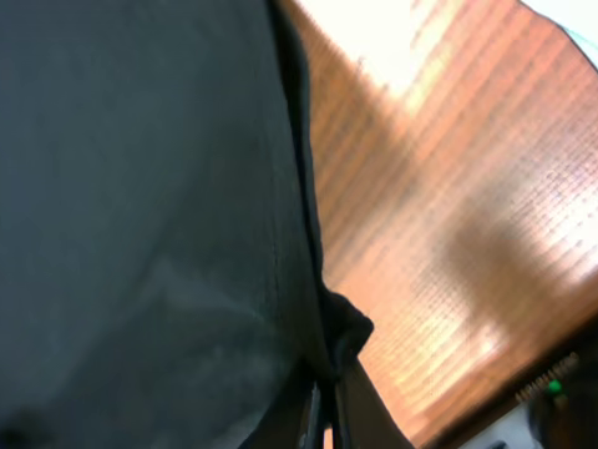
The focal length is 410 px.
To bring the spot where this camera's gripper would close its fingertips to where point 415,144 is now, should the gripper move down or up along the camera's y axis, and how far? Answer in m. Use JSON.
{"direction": "up", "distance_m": 0.079}

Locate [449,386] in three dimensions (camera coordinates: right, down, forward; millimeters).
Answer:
(103, 110, 268)

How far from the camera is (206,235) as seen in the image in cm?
26.5

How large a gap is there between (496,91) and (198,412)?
29.3cm

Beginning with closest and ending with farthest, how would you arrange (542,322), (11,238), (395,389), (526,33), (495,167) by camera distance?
(526,33) < (495,167) < (542,322) < (395,389) < (11,238)

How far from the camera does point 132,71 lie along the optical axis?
0.243 meters

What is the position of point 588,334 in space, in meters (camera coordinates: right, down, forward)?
(0.166, 0.063, 0.218)

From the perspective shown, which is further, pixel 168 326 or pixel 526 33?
pixel 168 326

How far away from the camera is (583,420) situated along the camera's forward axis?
190 millimetres

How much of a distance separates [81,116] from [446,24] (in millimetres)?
221

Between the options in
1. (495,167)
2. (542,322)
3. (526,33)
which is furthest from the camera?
(542,322)

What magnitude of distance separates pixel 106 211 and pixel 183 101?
0.311 feet

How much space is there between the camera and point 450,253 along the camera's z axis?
237 millimetres

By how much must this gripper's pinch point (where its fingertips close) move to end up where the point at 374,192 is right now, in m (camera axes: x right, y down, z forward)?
(0.038, -0.053, 0.142)

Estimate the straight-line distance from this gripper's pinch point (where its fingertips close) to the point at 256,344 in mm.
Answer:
195

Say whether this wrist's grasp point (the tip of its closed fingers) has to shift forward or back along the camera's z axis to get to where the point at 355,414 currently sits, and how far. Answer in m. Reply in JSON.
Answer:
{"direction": "back", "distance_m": 0.033}

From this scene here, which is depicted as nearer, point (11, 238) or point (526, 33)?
point (526, 33)

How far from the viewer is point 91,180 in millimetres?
273

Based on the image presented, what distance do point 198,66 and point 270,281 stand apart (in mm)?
136

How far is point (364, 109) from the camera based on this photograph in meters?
0.221

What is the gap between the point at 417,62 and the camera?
0.677 feet

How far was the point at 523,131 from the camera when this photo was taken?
0.669ft

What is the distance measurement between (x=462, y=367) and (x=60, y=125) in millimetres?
304

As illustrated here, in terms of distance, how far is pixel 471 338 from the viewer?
25.2cm

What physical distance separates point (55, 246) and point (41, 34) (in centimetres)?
13.8

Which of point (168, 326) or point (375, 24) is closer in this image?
point (375, 24)

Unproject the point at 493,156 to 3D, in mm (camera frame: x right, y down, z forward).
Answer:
(106, -37, 212)
